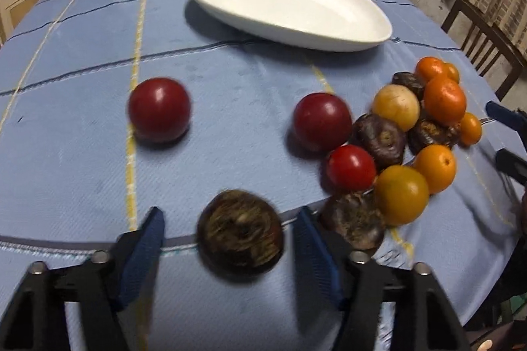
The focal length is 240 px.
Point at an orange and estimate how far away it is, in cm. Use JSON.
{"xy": [401, 189], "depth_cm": 10.4}
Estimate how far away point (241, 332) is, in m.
0.09
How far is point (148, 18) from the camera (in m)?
0.24
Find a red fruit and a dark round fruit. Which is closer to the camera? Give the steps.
Red fruit: at (160, 103), depth ~ 12.3 cm
Dark round fruit: at (240, 235), depth ~ 9.5 cm
Depths: 9.5 < 12.3
Closer: dark round fruit
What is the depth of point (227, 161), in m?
0.14
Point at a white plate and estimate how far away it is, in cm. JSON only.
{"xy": [285, 3], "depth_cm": 25.4}
